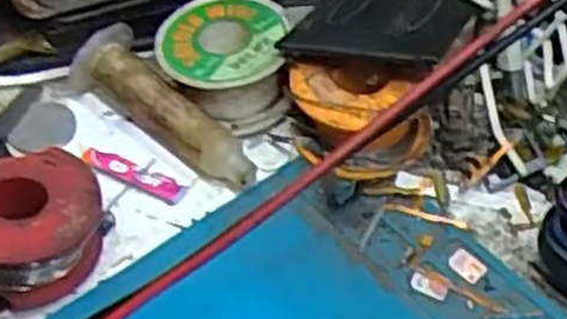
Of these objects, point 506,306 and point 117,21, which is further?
point 117,21

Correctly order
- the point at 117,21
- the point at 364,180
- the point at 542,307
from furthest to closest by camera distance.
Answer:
the point at 117,21 > the point at 364,180 > the point at 542,307

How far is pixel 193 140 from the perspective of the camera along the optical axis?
13.48 inches

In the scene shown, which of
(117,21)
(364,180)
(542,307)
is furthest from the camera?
(117,21)

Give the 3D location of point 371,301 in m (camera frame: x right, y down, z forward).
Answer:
(0.030, 0.049, 0.307)

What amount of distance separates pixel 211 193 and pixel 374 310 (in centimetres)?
7.9

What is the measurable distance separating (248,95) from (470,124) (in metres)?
0.09

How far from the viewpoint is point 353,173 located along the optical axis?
0.34m

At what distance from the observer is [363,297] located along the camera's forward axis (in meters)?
0.31

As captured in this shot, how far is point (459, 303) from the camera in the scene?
30.7 cm

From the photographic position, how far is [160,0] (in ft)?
1.26

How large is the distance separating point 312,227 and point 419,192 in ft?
0.14

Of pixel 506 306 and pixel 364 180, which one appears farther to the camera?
pixel 364 180

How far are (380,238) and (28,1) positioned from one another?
0.17m

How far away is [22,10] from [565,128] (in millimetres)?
223

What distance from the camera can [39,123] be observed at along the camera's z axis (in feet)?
1.21

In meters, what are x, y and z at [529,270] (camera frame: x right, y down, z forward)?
(0.088, 0.040, 0.317)

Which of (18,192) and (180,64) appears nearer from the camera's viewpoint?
(18,192)

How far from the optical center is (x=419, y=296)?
309mm

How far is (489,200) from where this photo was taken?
1.103ft

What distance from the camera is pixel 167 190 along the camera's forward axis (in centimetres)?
34.3

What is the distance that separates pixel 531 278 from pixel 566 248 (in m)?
0.03

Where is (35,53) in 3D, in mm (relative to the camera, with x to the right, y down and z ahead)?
(-104, -45, 382)
